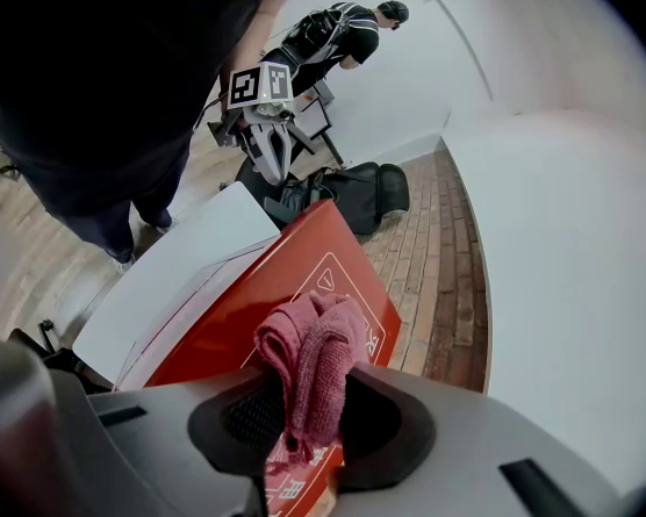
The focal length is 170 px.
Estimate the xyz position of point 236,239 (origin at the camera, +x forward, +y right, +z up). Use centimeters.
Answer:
(60.0, -31.6, 7.1)

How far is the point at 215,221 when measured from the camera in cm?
55.5

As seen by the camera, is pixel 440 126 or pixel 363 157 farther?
pixel 363 157

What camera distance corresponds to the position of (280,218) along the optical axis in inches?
31.68

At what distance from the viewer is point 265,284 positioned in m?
0.106

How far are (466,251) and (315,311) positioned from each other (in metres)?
0.707

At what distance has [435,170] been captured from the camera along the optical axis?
4.220 feet

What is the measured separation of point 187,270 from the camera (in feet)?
1.543

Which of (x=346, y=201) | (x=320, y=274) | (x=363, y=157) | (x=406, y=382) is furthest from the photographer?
(x=363, y=157)

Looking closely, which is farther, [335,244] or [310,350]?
[335,244]

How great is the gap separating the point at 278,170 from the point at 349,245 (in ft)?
0.649

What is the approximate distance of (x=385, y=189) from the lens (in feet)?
3.100

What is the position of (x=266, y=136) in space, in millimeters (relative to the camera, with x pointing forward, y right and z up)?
(251, -90, 203)

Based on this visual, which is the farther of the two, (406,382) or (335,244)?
(335,244)

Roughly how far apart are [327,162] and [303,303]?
265.5 cm

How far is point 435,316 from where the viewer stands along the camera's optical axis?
456 millimetres

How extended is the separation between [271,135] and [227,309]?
306mm

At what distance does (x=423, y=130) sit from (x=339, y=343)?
7.950 ft

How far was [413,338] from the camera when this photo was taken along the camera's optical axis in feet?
1.457

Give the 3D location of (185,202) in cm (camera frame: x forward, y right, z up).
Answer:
(107.1, -101.4, 43.2)

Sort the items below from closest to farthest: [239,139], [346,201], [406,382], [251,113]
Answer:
1. [406,382]
2. [251,113]
3. [239,139]
4. [346,201]

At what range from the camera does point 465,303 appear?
42.6 cm

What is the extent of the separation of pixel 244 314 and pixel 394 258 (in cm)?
75.4
